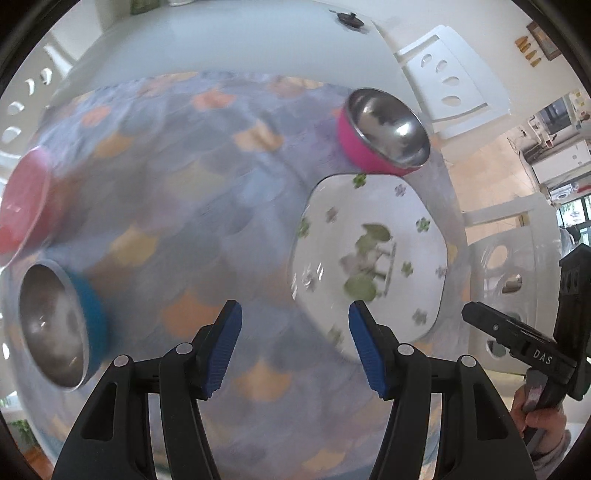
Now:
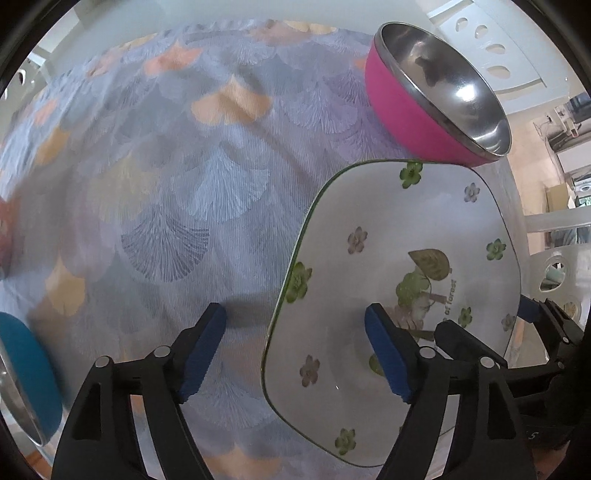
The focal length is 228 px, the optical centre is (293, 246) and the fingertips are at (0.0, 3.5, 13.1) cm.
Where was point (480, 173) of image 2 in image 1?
[408, 179]
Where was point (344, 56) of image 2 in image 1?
[326, 107]
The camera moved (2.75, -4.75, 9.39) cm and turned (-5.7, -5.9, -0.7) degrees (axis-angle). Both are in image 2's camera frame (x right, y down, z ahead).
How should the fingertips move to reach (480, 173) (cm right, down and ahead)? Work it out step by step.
In image 1: (408, 179)
Lens distortion: too large to triangulate
Depth ≈ 14.1 cm
Right of the camera ≈ 16.4 cm
Down from the camera ≈ -6.4 cm
Offset = (right, down, depth) - fingertips = (16.4, -6.4, 14.1) - (0.0, 3.5, 13.1) = (16.4, -9.9, 1.0) cm
Between the fingers? no
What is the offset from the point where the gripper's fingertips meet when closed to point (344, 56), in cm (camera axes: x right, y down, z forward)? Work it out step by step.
In image 1: (326, 107)
Lens distortion: too large to triangulate
Depth ≈ 13.6 cm
Right of the camera ≈ 4.3 cm
Down from the camera ≈ -15.8 cm
Offset = (right, down, depth) - fingertips = (4.3, -15.8, 13.6) - (0.0, 3.5, 13.1) = (4.3, -19.3, 0.5) cm
Between the fingers? no
